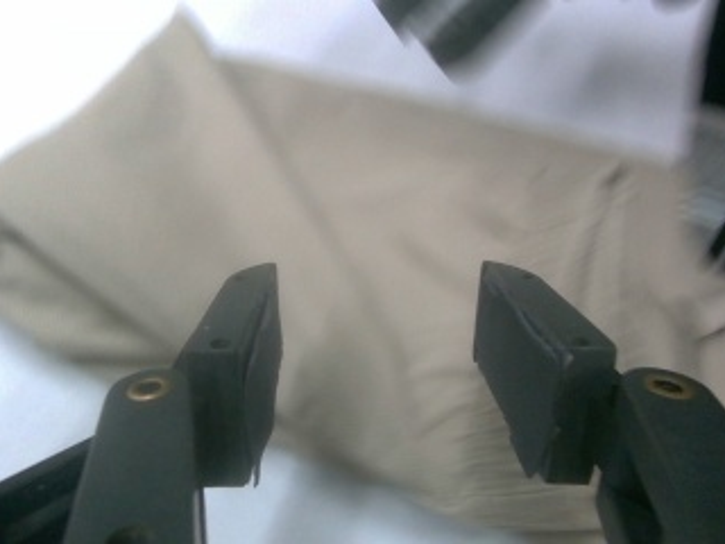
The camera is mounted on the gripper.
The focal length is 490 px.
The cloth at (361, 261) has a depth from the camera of 17.6 cm.
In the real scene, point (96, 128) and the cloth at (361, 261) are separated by 12.4 cm, point to point.
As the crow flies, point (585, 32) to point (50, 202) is 28.7 cm.
